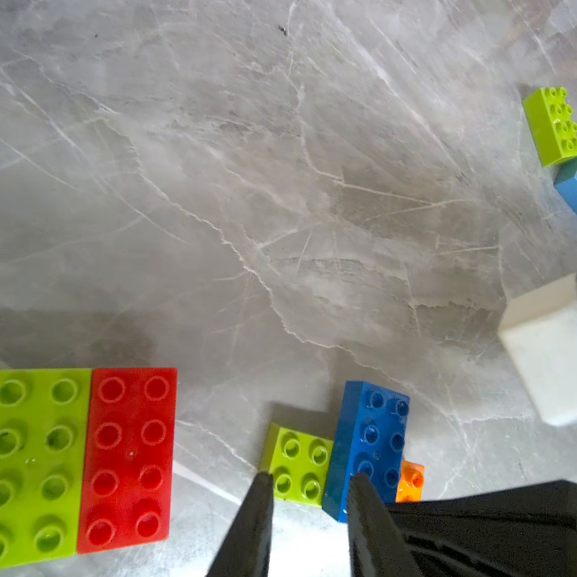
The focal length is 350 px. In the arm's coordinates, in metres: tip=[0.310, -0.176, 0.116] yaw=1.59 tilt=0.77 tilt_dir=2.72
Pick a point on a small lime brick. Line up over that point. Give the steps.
Small lime brick: pixel (298, 469)
Where the gripper would land: (236, 437)
Gap right in the picture ≈ 0.029 m
Gap up in the picture ≈ -0.015 m
Picture right, in the arm's axes = (cos(yaw), sin(yaw)) = (cos(1.59), sin(1.59)) = (-0.019, 1.000)
Picture up, in the arm's axes = (-sin(yaw), cos(yaw)) = (-1.000, -0.019)
Move = gap right × picture right + gap up × picture up = 0.029 × (-0.019, 1.000) + (-0.015) × (-1.000, -0.019) = (0.014, 0.029) m
Target = tip + move = (0.310, -0.176) + (0.014, 0.029) = (0.324, -0.147) m
Distance to move = √(0.014² + 0.029²) = 0.032 m
Lined up to begin with (within 0.02 m)? 0.032 ≥ 0.02, so no
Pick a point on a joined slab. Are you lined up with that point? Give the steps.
Joined slab: pixel (30, 469)
Where the gripper would land: (236, 437)
Gap right in the picture ≈ -0.082 m
Gap up in the picture ≈ 0.000 m
Picture right, in the arm's axes = (cos(yaw), sin(yaw)) = (cos(1.59), sin(1.59)) = (-0.019, 1.000)
Picture up, in the arm's axes = (-sin(yaw), cos(yaw)) = (-1.000, -0.019)
Move = gap right × picture right + gap up × picture up = -0.082 × (-0.019, 1.000) + 0.000 × (-1.000, -0.019) = (0.002, -0.082) m
Target = tip + move = (0.310, -0.176) + (0.002, -0.082) = (0.312, -0.258) m
Distance to move = √(0.002² + (-0.082)²) = 0.082 m
Lined up (within 0.02 m)? 0.082 ≥ 0.02, so no
